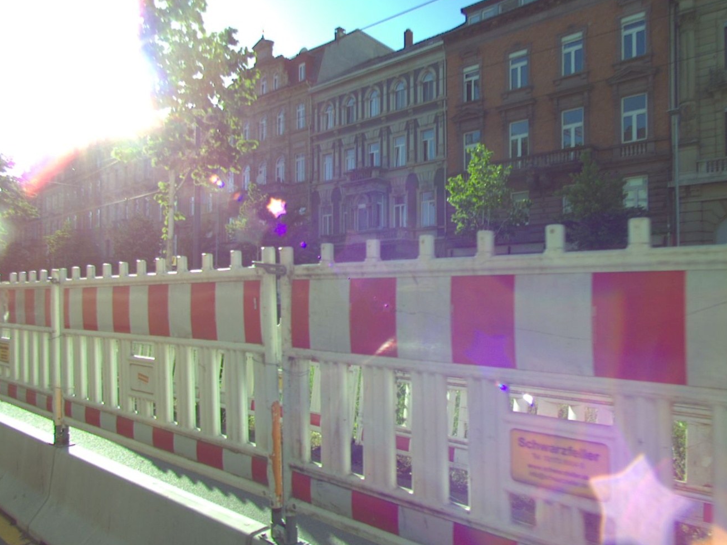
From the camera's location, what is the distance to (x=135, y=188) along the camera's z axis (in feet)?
196

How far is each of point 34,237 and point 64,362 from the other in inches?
3232

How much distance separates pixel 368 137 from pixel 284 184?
4847cm

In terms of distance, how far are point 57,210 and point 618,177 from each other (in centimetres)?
7206

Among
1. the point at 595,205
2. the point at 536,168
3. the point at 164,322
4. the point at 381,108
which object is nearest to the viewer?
the point at 381,108

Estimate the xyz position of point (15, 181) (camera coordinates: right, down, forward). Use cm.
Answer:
(-965, -245, 1531)

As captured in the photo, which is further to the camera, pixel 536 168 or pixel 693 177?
pixel 536 168

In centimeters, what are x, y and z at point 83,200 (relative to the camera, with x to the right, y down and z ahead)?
(-3495, -880, 6898)

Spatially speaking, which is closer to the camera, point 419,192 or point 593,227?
point 593,227

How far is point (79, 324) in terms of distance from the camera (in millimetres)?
3315

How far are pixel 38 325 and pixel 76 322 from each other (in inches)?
20.6

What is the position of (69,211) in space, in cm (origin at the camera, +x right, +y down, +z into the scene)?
(-3825, -771, 7189)

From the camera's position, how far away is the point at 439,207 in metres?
33.8

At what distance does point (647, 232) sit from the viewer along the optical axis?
2198 cm

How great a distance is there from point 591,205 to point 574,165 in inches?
216

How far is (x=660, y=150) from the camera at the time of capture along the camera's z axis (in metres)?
25.9

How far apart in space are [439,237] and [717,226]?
14242 mm

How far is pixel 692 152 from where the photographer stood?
24.6 meters

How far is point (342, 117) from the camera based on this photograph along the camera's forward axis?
191 centimetres

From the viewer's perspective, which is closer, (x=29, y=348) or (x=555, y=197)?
(x=29, y=348)

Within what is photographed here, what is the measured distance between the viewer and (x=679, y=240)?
71.6 feet

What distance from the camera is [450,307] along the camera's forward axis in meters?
33.0

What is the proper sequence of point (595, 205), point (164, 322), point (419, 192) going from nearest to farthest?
1. point (595, 205)
2. point (164, 322)
3. point (419, 192)
